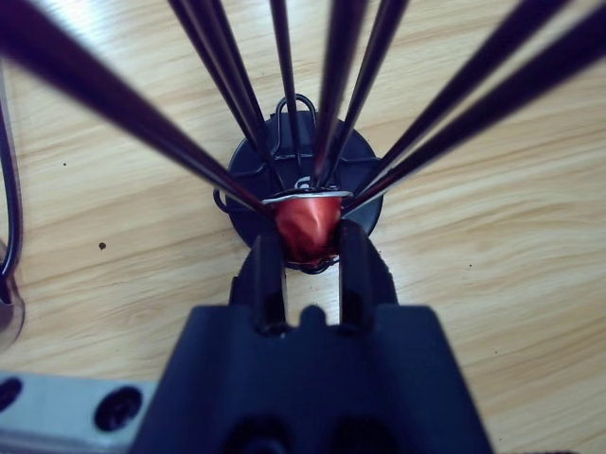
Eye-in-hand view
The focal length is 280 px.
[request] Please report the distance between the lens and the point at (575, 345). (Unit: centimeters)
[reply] 20.9
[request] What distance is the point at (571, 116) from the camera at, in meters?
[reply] 0.208
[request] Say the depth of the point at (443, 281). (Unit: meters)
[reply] 0.205
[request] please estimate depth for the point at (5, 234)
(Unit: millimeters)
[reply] 196
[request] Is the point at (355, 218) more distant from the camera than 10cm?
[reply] yes
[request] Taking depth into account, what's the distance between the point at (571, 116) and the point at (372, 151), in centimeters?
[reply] 15.8
